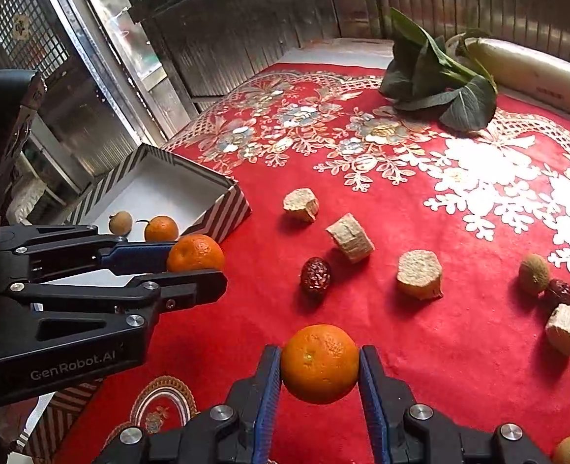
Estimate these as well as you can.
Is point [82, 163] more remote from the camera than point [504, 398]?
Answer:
yep
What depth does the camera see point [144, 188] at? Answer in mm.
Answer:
358 mm
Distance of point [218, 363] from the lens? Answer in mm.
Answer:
188 mm
